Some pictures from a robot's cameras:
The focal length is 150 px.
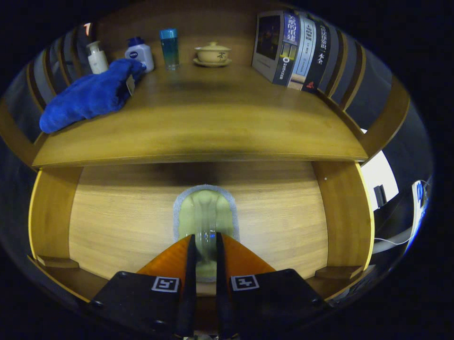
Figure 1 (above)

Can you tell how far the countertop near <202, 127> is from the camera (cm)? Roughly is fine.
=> 15 centimetres
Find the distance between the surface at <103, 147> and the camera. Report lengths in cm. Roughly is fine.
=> 13 centimetres
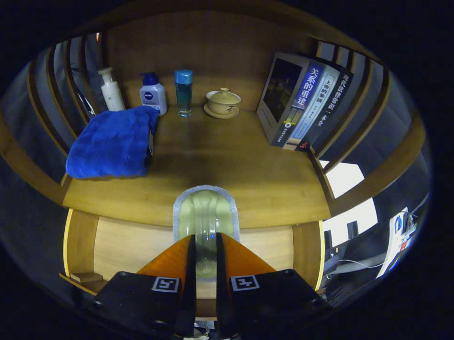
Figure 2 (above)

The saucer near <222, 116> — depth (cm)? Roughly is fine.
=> 37 centimetres
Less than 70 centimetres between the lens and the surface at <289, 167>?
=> Yep
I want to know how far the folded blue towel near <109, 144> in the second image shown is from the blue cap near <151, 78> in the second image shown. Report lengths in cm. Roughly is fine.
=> 19 centimetres
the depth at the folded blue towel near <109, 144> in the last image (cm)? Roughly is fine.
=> 20 centimetres
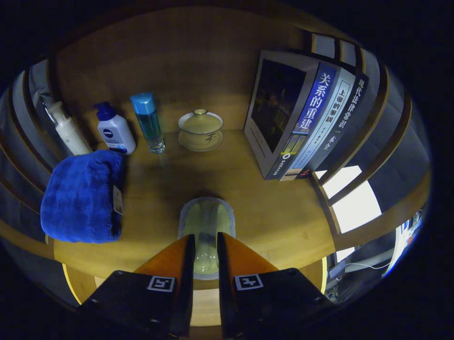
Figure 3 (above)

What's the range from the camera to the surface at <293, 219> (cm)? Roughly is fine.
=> 24 centimetres
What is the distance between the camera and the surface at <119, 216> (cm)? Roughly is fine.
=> 19 centimetres
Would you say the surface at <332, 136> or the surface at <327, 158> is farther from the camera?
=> The surface at <327, 158>
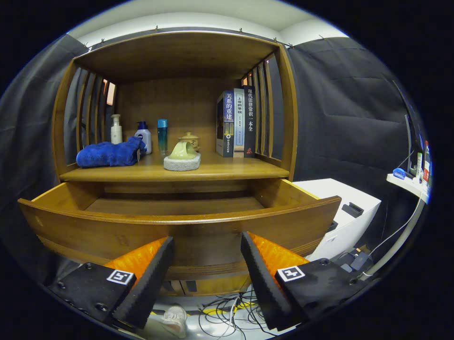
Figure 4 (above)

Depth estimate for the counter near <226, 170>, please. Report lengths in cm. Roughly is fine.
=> 32 centimetres
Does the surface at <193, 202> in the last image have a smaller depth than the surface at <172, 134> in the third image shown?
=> Nope
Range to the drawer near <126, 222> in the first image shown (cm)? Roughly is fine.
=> 20 centimetres
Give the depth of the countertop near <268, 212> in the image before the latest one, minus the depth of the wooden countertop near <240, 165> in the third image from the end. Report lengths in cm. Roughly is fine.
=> -6 centimetres
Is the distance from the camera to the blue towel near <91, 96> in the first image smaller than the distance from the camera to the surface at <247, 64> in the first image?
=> Yep
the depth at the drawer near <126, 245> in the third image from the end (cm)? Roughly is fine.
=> 26 centimetres
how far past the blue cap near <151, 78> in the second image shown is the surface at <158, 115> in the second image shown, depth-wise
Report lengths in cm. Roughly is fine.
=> 9 centimetres
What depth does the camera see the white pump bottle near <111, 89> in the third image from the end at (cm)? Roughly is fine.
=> 24 centimetres
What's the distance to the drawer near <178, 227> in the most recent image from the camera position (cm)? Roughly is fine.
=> 13 centimetres
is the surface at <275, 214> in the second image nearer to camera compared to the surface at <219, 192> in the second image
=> Nope
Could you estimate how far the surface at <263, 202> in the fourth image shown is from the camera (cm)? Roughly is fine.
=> 41 centimetres
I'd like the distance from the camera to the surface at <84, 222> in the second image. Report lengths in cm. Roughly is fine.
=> 21 centimetres
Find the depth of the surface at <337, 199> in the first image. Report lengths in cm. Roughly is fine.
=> 22 centimetres
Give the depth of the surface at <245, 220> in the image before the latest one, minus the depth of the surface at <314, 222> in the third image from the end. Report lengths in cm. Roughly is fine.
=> -5 centimetres
